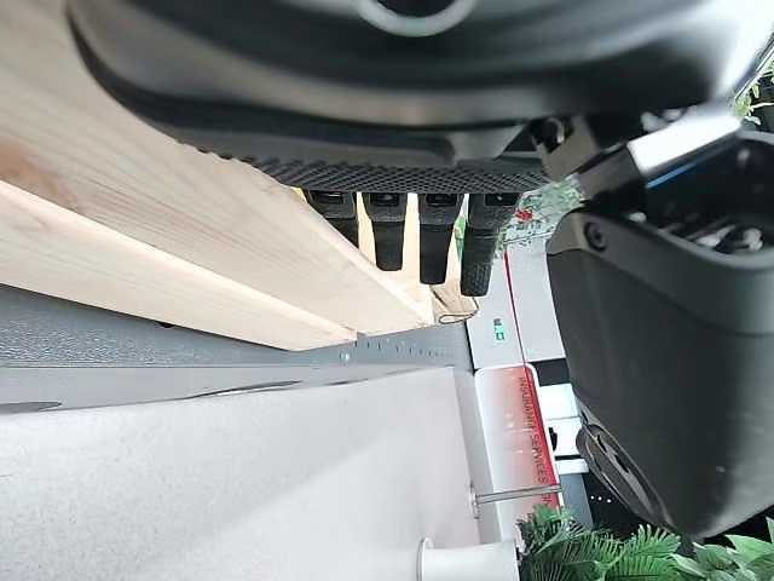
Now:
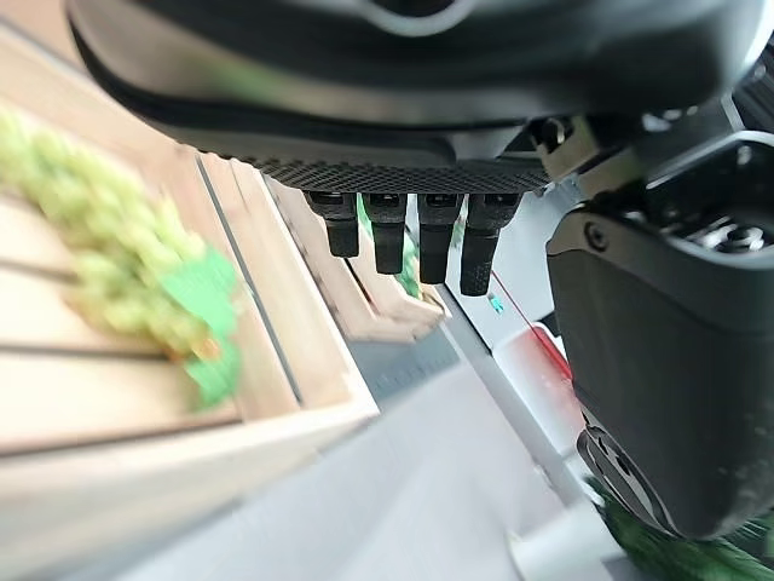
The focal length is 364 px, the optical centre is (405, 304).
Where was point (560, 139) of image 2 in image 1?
on the gripper
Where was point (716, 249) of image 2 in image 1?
on the gripper
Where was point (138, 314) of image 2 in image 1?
hidden
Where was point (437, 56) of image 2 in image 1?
on the gripper
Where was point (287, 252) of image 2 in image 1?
hidden
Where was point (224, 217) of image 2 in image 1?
hidden
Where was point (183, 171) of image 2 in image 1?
hidden
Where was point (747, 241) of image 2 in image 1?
on the gripper
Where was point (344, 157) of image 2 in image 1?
on the gripper
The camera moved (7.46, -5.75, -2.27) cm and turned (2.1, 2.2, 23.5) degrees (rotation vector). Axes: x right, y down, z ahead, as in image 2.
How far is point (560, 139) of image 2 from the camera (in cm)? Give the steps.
In image 1: it moves with the camera, so can't triangulate
Depth by eye ≈ 6.2 cm
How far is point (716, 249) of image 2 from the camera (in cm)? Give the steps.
In image 1: it moves with the camera, so can't triangulate
Depth by eye ≈ 5.0 cm
